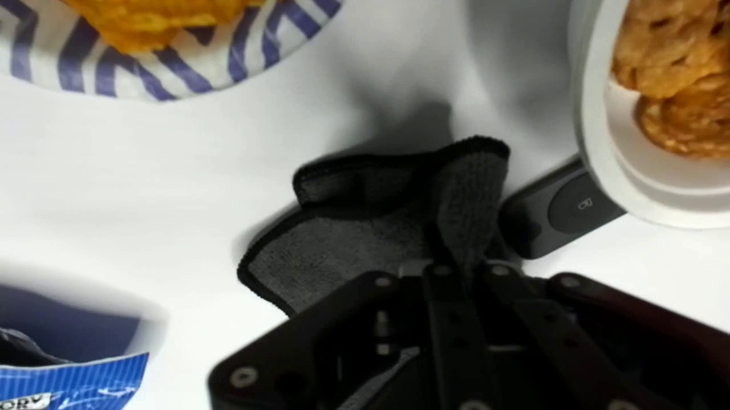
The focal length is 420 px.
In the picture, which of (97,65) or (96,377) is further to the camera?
(96,377)

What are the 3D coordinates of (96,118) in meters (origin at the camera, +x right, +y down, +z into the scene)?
(-0.103, -0.034, 0.159)

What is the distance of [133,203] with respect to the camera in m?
0.182

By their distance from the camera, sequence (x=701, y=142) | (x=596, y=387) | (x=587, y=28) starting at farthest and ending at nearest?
1. (x=701, y=142)
2. (x=587, y=28)
3. (x=596, y=387)

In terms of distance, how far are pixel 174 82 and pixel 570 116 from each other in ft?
0.537

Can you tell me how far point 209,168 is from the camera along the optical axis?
0.178 m

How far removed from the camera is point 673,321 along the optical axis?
0.338ft

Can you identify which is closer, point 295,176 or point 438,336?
point 438,336

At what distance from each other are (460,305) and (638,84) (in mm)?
125

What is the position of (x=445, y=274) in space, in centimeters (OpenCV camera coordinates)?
(2.3, 2.0, 12.6)

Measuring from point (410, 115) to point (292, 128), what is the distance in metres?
0.050

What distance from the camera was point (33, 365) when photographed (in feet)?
0.610

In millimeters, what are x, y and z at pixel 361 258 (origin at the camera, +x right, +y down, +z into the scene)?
(-3, 24, 190)

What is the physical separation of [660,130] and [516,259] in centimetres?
9.7

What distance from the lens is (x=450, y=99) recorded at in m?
0.177

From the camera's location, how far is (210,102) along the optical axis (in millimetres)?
162

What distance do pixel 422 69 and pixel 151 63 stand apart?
0.320 feet

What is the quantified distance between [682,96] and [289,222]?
174mm

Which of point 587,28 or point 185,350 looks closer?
point 587,28

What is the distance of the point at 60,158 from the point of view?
165 millimetres

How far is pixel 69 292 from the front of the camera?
0.204 m

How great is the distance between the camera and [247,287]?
0.214 meters

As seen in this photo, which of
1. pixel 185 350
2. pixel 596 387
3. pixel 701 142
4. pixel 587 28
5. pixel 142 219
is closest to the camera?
pixel 596 387
